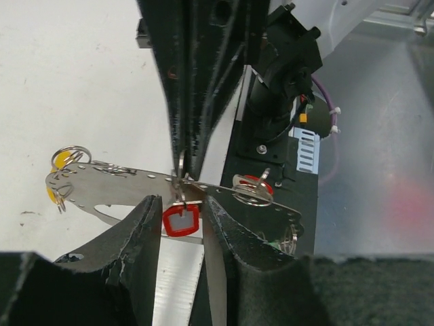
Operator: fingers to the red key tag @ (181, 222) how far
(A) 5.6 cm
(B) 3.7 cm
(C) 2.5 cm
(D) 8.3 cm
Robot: C
